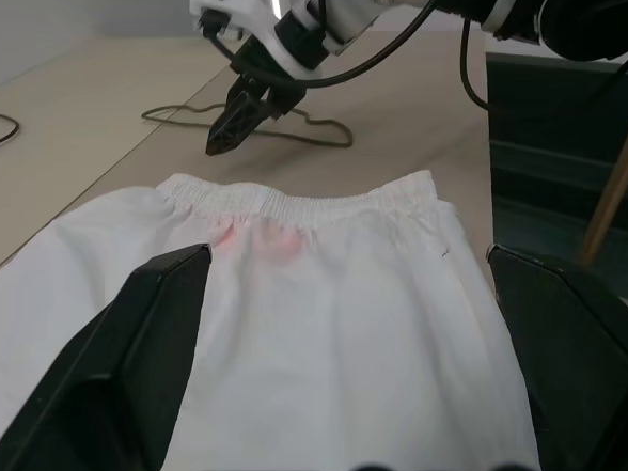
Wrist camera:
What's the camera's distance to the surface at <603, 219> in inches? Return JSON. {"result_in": 31.9}
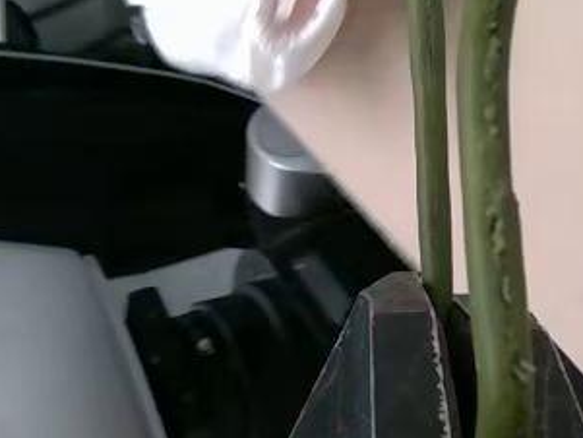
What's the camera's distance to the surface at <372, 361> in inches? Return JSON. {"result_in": 2.7}
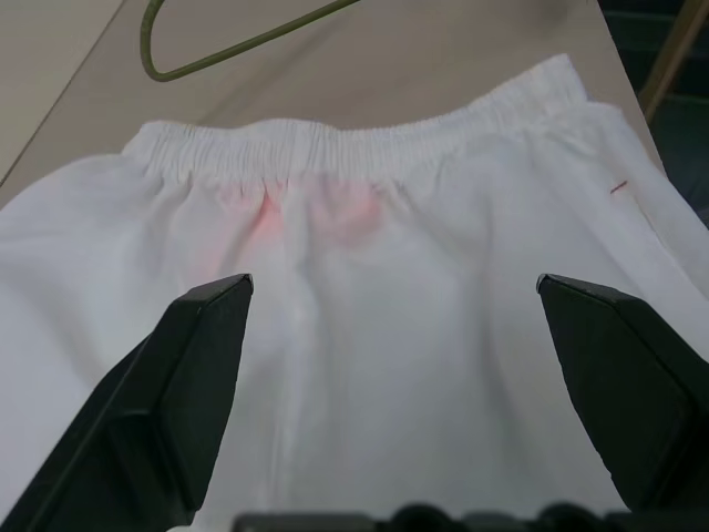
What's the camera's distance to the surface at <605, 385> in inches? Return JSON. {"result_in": 3.1}
